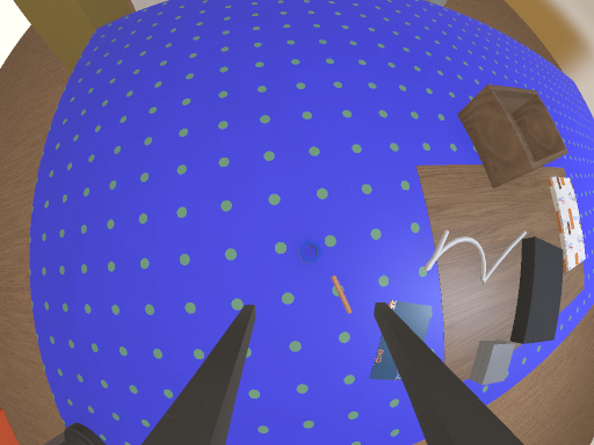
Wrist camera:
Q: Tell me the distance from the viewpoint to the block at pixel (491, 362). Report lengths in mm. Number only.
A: 186
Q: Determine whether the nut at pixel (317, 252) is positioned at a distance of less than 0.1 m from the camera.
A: no
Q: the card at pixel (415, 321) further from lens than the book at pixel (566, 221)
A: no
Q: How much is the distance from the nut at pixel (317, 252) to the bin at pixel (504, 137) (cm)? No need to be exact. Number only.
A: 27
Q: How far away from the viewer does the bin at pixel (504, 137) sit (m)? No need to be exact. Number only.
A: 0.21
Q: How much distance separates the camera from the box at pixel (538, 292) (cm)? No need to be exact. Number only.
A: 21
